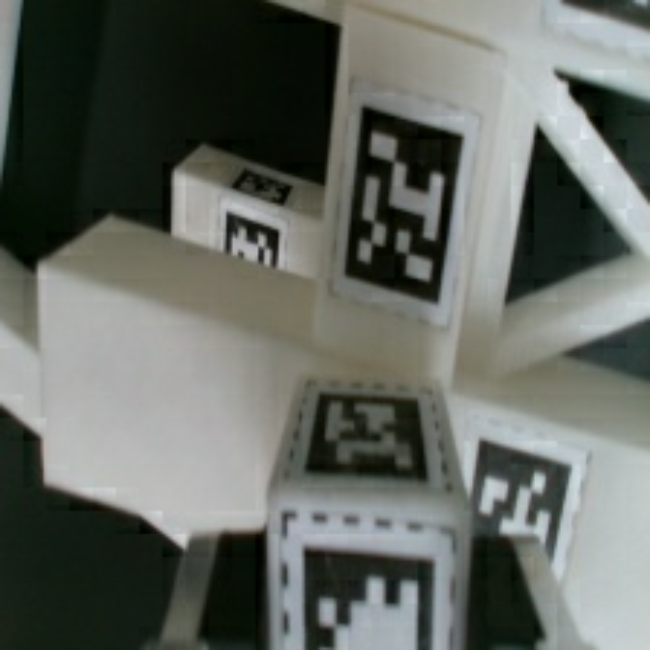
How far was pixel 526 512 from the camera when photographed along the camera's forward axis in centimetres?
10.3

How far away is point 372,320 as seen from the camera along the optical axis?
0.322ft

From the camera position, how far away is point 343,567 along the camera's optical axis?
67mm

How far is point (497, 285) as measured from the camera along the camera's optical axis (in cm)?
10.3

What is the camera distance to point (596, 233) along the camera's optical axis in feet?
0.604

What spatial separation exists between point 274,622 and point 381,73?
5.9cm

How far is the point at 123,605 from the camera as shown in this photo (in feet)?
0.812

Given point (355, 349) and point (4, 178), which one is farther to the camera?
point (4, 178)

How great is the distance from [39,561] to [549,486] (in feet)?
0.842

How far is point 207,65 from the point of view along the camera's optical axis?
0.193 meters

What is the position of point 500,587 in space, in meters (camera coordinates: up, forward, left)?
(-0.023, 0.070, -0.026)

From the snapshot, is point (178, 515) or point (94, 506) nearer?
point (178, 515)

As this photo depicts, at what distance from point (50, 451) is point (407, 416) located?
84 mm

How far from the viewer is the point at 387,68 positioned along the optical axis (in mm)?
88

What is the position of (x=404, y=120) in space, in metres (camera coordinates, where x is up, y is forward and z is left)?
(0.022, 0.090, -0.015)

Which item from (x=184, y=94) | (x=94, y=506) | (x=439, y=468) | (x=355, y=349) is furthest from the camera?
(x=94, y=506)

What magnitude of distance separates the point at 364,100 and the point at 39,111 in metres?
0.179

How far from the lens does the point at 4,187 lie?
212 mm

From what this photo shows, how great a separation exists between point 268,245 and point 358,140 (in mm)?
84

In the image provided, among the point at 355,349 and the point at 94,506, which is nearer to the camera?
the point at 355,349

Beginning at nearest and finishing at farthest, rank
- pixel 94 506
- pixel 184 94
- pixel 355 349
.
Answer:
pixel 355 349 < pixel 184 94 < pixel 94 506

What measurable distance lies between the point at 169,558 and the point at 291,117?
0.144 metres

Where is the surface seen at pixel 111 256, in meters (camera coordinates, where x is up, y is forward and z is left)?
(0.009, 0.112, 0.053)
